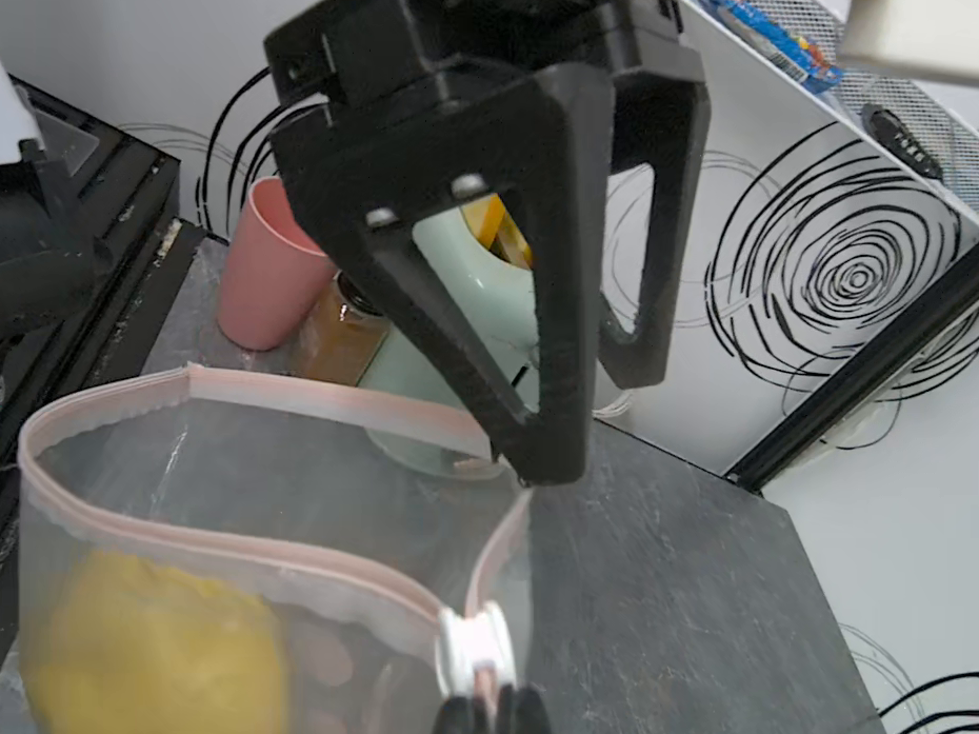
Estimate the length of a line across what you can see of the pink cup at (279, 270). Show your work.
Real span ≈ 6.8 cm
Edges: (230, 250), (324, 288)
Apparent span = sqrt((324 - 230)^2 + (288 - 250)^2) = 101 px
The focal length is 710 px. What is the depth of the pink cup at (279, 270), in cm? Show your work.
Distance = focal length * real span / apparent span = 710 * 6.8 / 101 = 47.8 cm
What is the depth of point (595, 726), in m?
0.472
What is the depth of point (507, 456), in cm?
15.3
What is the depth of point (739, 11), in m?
0.495
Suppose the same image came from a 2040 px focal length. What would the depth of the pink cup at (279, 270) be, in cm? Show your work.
Distance = focal length * real span / apparent span = 2040 * 6.8 / 101 = 137.3 cm
